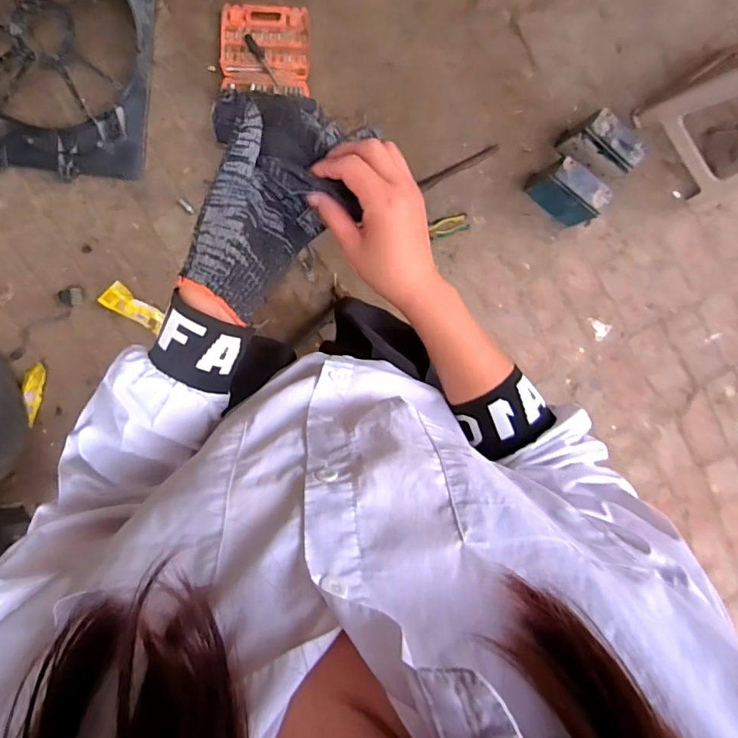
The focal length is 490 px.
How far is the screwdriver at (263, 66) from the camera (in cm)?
136.8
